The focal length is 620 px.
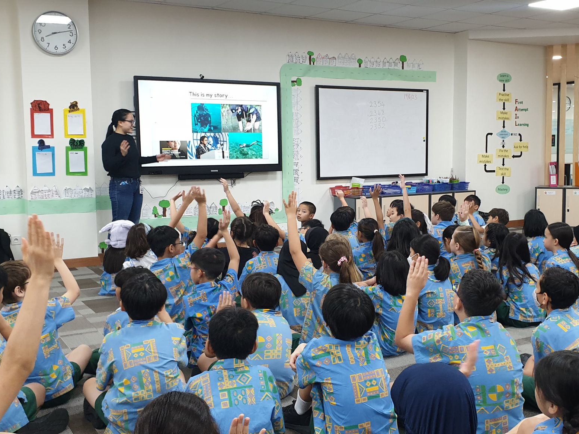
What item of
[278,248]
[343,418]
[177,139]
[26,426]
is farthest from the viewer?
[177,139]

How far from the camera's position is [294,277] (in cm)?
379

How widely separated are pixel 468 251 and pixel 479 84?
17.5 feet

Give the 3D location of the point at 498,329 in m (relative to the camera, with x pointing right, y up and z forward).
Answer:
(0.79, -0.43, 2.30)

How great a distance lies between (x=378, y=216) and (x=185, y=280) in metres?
2.06

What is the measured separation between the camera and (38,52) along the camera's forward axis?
6116 millimetres

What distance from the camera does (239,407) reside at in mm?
1979

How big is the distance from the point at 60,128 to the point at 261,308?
14.0 feet

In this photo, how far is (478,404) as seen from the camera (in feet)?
7.41

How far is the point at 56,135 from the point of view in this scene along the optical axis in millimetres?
6262

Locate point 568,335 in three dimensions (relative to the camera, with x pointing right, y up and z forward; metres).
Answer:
(1.11, -0.47, 2.41)

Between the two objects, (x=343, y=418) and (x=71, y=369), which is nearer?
(x=343, y=418)

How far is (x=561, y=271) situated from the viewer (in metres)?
2.52

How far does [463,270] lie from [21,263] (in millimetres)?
2613

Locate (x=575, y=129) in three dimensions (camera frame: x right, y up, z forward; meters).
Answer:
(4.58, 1.40, 9.66)

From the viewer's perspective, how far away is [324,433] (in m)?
2.19

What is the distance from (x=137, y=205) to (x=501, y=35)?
17.9 ft

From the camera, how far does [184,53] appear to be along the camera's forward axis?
6.97 m

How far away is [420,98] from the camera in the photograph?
332 inches

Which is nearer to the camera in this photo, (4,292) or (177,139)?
(4,292)

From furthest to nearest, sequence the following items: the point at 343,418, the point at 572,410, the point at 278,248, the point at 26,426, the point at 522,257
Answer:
the point at 278,248 > the point at 522,257 > the point at 26,426 > the point at 343,418 > the point at 572,410

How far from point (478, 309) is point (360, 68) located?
616cm

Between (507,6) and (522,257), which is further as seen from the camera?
(507,6)
